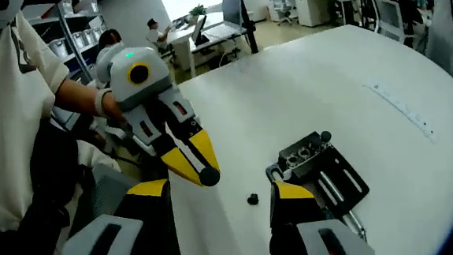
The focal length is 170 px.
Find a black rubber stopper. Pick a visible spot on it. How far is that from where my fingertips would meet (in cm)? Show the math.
Where the fingertips would meet: at (219, 179), depth ≈ 12.5 cm
Black rubber stopper: at (209, 176), depth ≈ 13.9 cm
Forward = object depth - fingertip depth = 13.9 - 12.5 = 1.4 cm
Right of the fingertips ≈ -0.8 cm
Down from the fingertips ≈ 0.3 cm
Distance = √(forward² + right² + down²) = √(1.4² + (-0.8)² + 0.3²) = 1.6 cm
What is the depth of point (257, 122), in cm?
37.7
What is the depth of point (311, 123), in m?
0.318
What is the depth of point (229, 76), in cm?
60.2
